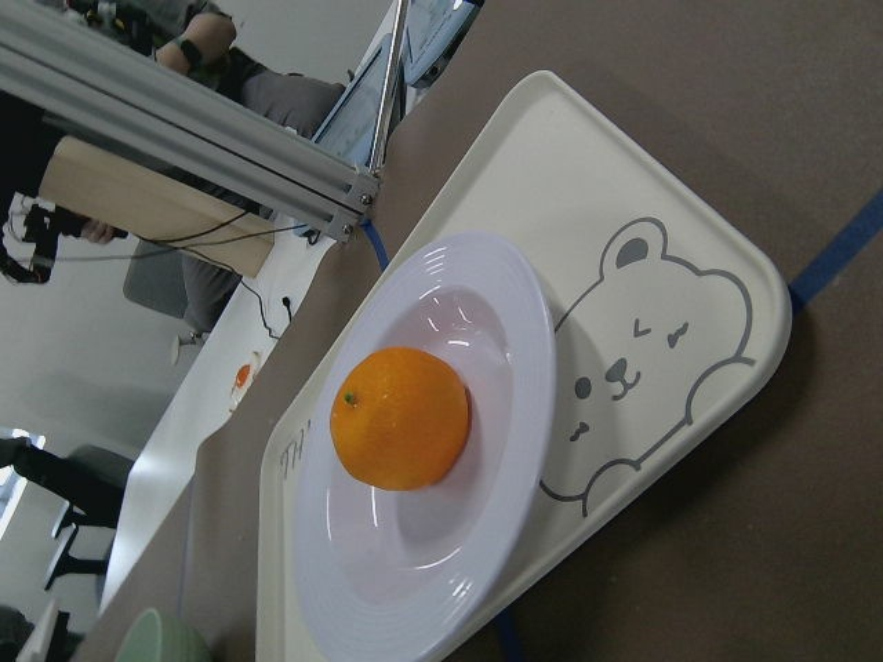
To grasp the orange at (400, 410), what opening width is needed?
7.0 cm

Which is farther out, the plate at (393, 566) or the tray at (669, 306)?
the plate

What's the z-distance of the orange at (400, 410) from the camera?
30.9 cm

